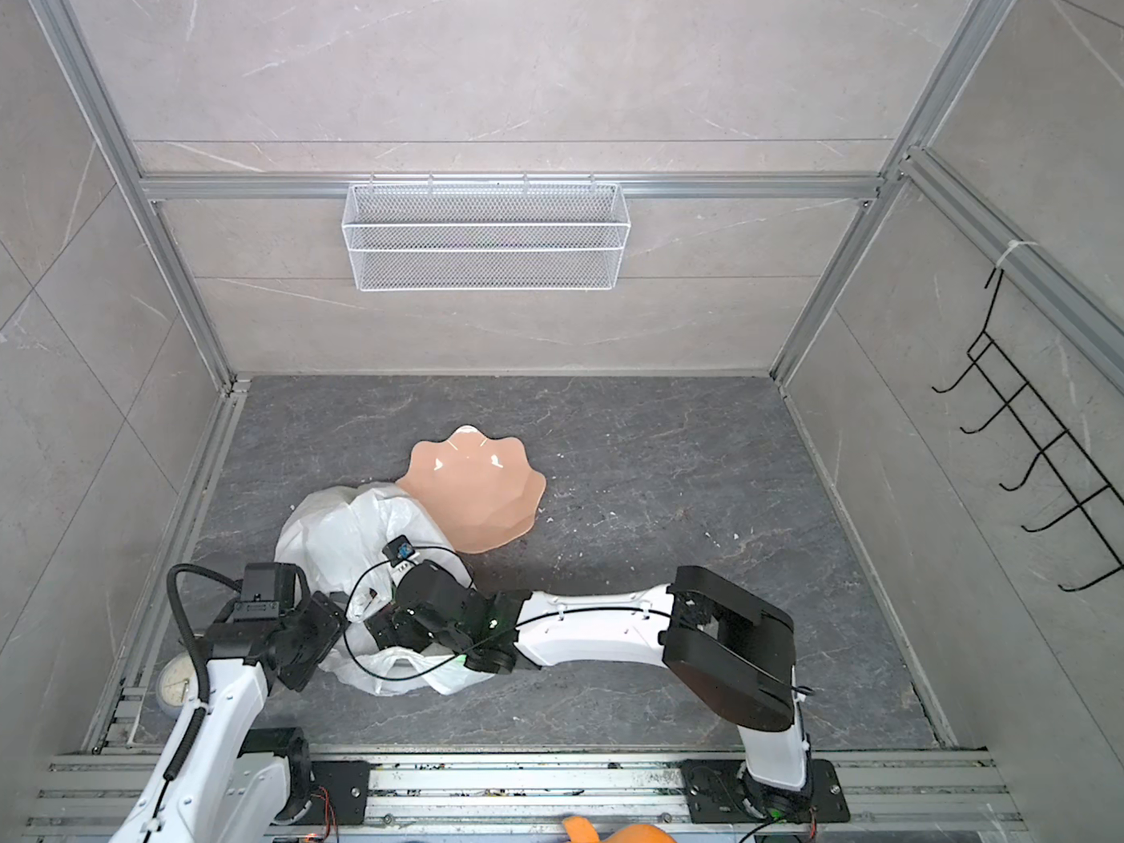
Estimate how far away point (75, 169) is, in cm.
82.2
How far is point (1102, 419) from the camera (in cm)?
64.5
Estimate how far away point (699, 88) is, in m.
0.834
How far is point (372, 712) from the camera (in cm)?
82.0
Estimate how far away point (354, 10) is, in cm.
75.9
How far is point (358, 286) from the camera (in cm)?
95.9
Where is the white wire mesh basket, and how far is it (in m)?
(560, 243), 0.897 m
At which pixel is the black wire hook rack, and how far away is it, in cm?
(1098, 509), 64.4 cm
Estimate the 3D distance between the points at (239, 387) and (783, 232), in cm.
109.4
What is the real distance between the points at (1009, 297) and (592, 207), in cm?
56.7
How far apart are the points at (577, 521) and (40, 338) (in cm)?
82.7
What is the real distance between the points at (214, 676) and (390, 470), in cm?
55.7
